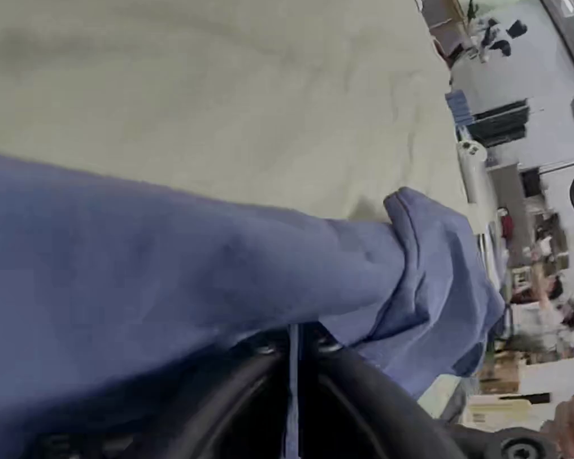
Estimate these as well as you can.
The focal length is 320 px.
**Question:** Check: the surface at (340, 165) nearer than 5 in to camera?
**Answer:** no

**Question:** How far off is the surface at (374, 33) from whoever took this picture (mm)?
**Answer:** ~274 mm

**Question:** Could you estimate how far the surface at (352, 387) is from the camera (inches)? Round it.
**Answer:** ~3 in

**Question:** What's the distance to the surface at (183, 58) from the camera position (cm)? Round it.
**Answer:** ~9 cm

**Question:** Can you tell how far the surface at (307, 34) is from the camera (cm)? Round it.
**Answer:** ~16 cm

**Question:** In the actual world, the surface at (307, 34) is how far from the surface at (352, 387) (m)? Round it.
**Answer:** ~0.18 m

